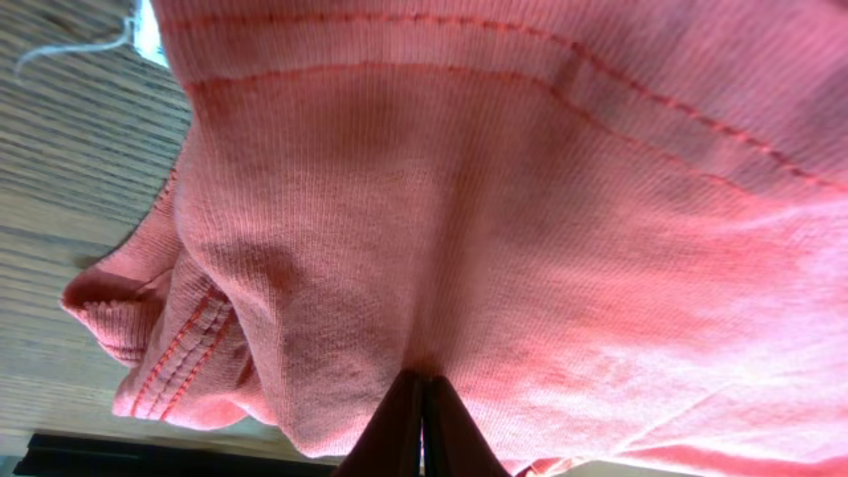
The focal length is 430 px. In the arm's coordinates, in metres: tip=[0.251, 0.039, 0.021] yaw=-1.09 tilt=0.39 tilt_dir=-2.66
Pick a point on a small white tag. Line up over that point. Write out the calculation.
Small white tag: pixel (146, 39)
Where the gripper would land: (422, 297)
Offset right in the picture ≈ -0.045 m
Offset up in the picture ≈ 0.064 m
Picture right, in the arm's axes = (cos(yaw), sin(yaw)) = (cos(-1.09), sin(-1.09)) = (0.462, -0.887)
Picture up, in the arm's axes = (-sin(yaw), cos(yaw)) = (0.887, 0.462)
Move = offset right · picture right + offset up · picture up = -0.045 · (0.462, -0.887) + 0.064 · (0.887, 0.462) = (0.036, 0.069) m
New position = tip + move = (0.251, 0.039) + (0.036, 0.069) = (0.287, 0.108) m
Distance to move = √(0.036² + 0.069²) = 0.078 m
Lined up to begin with (within 0.02 m)? 0.078 ≥ 0.02, so no
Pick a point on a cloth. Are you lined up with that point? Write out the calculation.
Cloth: pixel (505, 196)
Where the gripper would land: (422, 297)
Offset right in the picture ≈ 0.016 m
Offset up in the picture ≈ 0.037 m
Picture right, in the arm's axes = (cos(yaw), sin(yaw)) = (cos(-1.09), sin(-1.09)) = (0.462, -0.887)
Picture up, in the arm's axes = (-sin(yaw), cos(yaw)) = (0.887, 0.462)
Move = offset right · picture right + offset up · picture up = 0.016 · (0.462, -0.887) + 0.037 · (0.887, 0.462) = (0.040, 0.003) m
New position = tip + move = (0.251, 0.039) + (0.040, 0.003) = (0.291, 0.042) m
Distance to move = √(0.040² + 0.003²) = 0.040 m
Lined up (within 0.02 m)? 0.040 ≥ 0.02, so no
